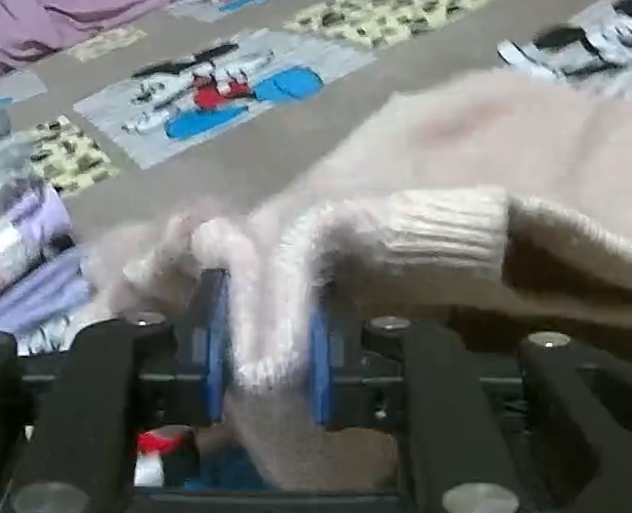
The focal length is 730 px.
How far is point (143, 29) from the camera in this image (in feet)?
4.12

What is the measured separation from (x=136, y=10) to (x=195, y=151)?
0.78 m

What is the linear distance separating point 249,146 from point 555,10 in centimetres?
39.2

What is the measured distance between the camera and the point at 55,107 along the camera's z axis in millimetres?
995

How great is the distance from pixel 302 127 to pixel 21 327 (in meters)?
0.33

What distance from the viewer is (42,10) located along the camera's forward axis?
1.30 m

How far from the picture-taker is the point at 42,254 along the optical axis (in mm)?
529

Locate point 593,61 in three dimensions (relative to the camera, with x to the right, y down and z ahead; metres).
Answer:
(0.268, -0.177, 0.645)

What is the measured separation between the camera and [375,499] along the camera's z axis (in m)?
0.07

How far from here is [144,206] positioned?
639 millimetres

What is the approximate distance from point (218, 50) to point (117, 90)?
0.507ft

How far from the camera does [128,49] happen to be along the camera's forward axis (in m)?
1.17

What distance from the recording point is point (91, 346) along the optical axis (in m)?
0.10

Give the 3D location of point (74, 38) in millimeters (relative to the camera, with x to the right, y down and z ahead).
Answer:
(-467, -412, 1310)

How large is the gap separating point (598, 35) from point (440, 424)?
2.317 feet

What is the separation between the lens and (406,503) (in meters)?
0.07

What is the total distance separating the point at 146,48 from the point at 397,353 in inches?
44.22

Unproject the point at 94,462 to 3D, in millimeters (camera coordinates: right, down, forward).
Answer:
(-22, 21, 70)
